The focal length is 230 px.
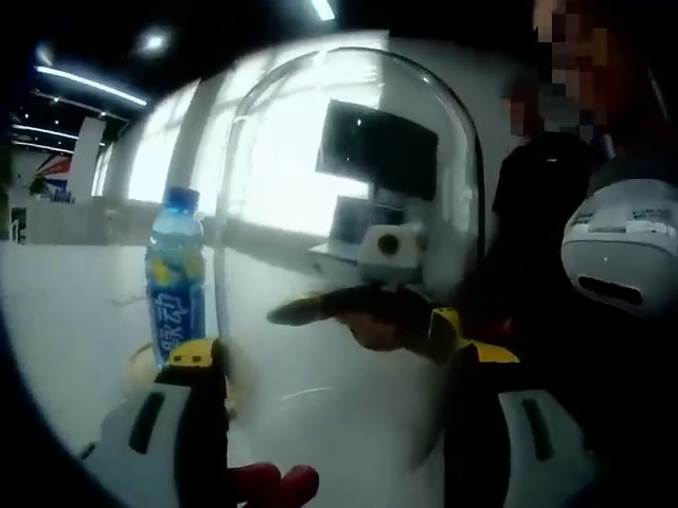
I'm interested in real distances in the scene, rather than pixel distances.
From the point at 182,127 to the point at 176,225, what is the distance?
10.457 ft

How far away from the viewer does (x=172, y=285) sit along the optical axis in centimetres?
15.9

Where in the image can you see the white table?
(64, 307)

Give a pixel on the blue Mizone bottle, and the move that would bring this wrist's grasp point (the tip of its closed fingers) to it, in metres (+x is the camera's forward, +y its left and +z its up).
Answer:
[175,286], offset (0.037, 0.152, 0.014)

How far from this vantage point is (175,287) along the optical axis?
0.161 m

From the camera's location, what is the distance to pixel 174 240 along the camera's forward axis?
15.9cm

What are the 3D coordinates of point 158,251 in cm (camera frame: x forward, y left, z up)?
(15.3, 16.9, -0.5)

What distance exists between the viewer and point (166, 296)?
0.156m

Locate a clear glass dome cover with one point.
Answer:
(351,139)

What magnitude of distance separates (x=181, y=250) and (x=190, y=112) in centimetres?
323.6

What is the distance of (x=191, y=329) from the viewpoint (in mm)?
175

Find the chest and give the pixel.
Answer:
[620, 248]

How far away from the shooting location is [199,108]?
2010 millimetres

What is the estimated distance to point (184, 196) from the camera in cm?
17.1

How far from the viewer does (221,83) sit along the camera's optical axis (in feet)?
6.311

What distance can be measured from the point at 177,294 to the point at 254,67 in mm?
2750

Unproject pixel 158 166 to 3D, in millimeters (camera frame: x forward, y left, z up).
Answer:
(2221, 2642, 1137)
